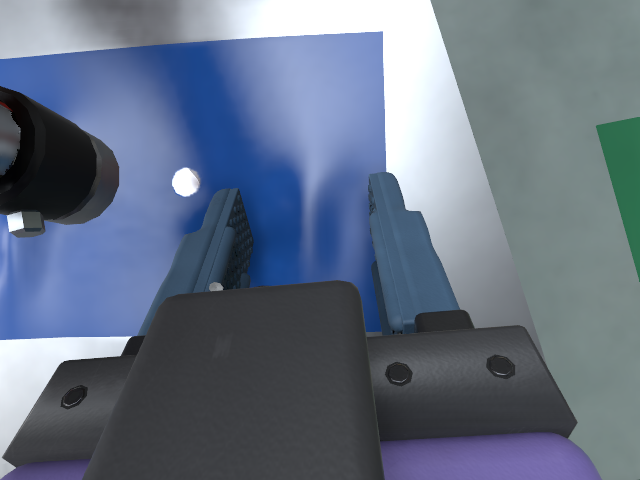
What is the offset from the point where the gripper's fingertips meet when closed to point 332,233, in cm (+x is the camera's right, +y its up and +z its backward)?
(1.1, -1.0, -0.8)

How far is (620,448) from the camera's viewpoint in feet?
0.670

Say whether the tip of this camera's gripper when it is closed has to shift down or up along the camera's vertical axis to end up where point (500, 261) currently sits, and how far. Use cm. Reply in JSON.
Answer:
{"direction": "down", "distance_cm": 2.2}

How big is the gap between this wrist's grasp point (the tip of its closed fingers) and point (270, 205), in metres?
0.022

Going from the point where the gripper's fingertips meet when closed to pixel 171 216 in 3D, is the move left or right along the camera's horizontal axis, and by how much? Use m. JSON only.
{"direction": "left", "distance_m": 0.064}

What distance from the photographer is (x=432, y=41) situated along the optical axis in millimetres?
174

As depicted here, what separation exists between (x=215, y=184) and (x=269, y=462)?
0.151 metres

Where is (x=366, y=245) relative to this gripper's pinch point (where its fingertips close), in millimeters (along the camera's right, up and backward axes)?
(26, -15, -8)

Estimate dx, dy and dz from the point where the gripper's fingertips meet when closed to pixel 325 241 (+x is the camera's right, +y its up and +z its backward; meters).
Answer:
(0.008, -0.014, -0.007)

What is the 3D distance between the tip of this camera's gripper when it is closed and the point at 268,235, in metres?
0.024

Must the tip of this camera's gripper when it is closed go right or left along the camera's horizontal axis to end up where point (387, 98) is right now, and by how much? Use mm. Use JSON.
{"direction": "right", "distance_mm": 36}

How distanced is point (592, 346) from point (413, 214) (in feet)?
0.548

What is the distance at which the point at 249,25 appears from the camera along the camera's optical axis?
0.181m

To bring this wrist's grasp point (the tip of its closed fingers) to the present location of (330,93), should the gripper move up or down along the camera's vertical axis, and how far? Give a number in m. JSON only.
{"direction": "up", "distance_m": 0.055}

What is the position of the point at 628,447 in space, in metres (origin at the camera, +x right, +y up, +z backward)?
(0.168, -0.113, -0.204)

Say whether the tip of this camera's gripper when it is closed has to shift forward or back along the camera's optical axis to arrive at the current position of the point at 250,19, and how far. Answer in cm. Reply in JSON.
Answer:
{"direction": "forward", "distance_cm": 2.4}

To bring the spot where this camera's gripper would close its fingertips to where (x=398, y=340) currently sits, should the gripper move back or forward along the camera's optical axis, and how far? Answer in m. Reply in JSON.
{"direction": "back", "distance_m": 0.085}

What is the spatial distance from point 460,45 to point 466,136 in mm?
103

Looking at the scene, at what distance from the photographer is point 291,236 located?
166 mm

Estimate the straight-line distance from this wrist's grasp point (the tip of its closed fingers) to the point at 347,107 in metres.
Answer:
0.054
